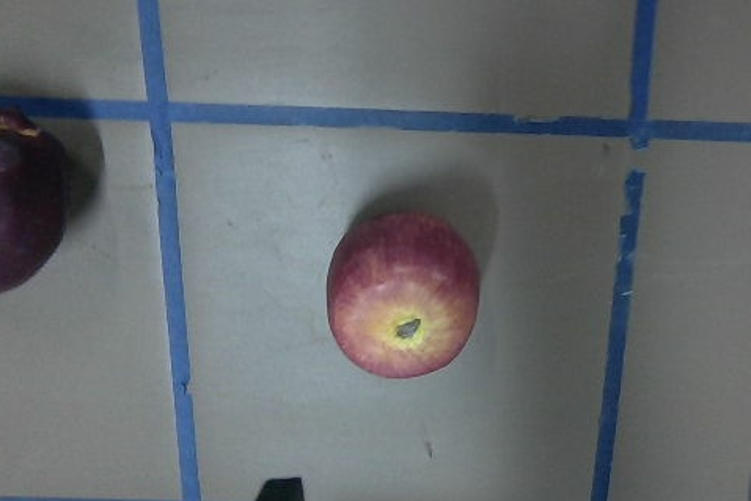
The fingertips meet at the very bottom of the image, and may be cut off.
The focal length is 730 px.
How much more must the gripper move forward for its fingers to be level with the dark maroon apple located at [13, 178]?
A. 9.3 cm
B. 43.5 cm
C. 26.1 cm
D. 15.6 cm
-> D
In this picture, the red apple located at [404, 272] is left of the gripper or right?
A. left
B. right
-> A
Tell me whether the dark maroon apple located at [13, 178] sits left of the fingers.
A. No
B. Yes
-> B
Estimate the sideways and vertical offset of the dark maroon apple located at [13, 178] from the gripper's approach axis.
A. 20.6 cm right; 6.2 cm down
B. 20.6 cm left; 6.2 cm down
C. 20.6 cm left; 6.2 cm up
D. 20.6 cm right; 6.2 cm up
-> C
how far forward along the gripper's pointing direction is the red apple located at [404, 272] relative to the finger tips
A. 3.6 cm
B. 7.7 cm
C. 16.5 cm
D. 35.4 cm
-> C
